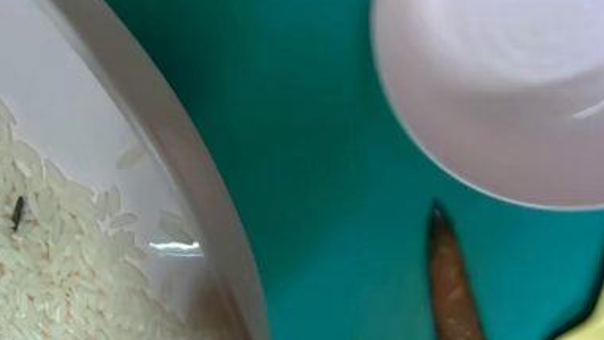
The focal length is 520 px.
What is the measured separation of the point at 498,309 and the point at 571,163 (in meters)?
0.081

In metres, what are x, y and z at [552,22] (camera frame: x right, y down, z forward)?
(0.087, -0.051, 0.187)

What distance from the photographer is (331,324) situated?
0.247 metres

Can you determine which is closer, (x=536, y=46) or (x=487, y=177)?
(x=487, y=177)

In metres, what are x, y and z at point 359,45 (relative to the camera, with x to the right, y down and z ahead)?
(0.022, -0.048, 0.203)

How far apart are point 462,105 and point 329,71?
0.172ft

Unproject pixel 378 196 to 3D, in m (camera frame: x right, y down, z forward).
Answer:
(0.032, 0.012, 0.221)

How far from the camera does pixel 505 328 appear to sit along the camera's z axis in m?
0.231

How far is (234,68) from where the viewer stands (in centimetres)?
21.5

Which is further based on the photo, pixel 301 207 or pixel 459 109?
pixel 301 207

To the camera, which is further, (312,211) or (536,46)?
(312,211)

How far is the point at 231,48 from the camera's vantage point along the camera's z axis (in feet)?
0.695

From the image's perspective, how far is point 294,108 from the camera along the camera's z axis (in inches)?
8.46

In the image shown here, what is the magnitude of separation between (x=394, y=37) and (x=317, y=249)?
0.331ft

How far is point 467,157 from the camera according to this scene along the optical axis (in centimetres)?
17.3

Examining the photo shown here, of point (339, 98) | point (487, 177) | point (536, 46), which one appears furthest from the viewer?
point (339, 98)

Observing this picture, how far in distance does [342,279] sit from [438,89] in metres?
0.098

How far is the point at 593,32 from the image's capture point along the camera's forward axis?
18.6 centimetres

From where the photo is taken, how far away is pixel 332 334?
9.77 inches

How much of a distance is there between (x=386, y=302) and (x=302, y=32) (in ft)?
0.412

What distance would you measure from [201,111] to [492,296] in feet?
0.494

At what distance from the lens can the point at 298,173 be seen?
0.224 meters

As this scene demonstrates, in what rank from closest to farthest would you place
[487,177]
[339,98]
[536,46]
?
[487,177]
[536,46]
[339,98]
